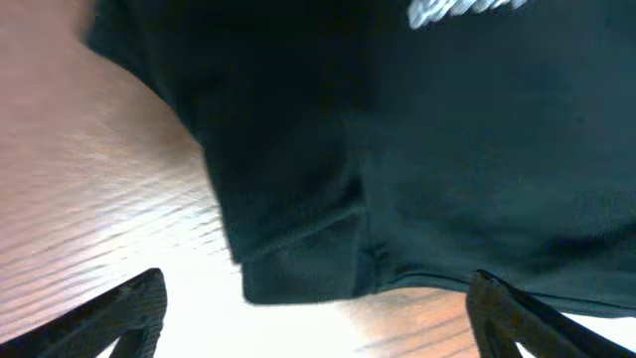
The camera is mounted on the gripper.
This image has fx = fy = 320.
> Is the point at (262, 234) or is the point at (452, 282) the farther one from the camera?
The point at (452, 282).
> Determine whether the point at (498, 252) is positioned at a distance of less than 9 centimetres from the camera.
No.
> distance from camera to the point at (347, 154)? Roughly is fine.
About 16 centimetres.
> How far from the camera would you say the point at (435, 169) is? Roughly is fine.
About 17 centimetres.
